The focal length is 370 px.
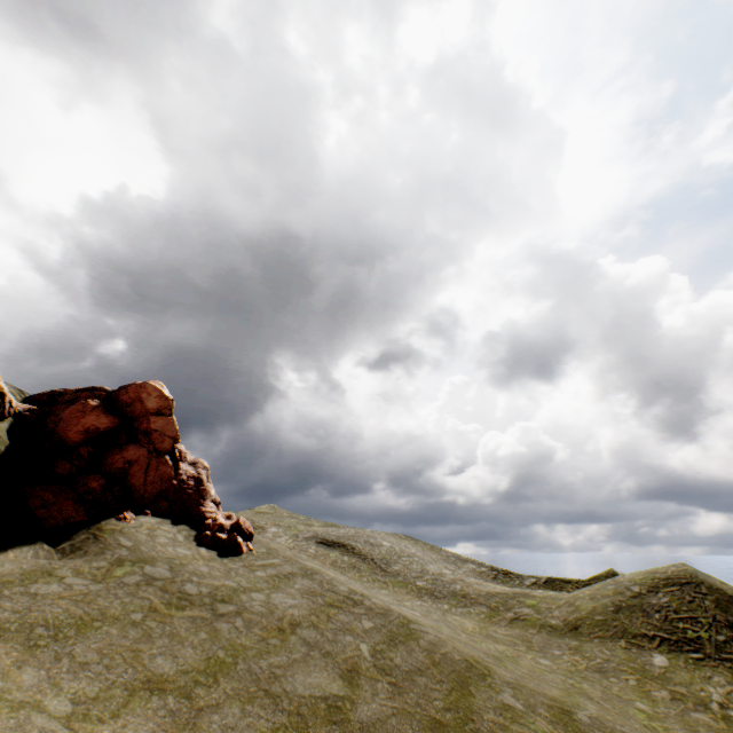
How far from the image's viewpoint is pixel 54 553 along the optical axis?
15234mm

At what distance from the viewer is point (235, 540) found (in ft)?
67.9

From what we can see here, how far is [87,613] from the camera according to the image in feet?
39.1

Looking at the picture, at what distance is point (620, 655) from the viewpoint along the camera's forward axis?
22406 mm

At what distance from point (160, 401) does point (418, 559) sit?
34.1 meters

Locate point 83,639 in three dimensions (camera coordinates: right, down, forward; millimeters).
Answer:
(-8296, 7995, 10727)

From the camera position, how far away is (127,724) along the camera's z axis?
870cm

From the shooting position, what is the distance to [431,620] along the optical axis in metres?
22.5

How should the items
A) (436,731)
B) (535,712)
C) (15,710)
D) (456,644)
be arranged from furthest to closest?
(456,644) > (535,712) > (436,731) > (15,710)

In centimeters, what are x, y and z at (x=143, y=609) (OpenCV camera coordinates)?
(-798, 872, 1312)

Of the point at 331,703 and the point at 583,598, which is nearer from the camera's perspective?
the point at 331,703

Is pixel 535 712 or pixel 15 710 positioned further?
pixel 535 712

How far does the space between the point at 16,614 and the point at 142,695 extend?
4623 millimetres

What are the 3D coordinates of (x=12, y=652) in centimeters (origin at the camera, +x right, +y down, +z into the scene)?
(-904, 729, 934)

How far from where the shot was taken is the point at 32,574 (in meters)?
12.9

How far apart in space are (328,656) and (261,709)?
362cm

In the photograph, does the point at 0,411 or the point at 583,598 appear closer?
the point at 0,411

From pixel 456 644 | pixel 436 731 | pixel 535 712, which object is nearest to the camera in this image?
pixel 436 731

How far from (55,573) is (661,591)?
37234mm

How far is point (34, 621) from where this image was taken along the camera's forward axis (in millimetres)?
10680

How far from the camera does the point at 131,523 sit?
748 inches

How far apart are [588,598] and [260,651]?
28.3m

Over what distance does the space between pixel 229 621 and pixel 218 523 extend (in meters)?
8.32
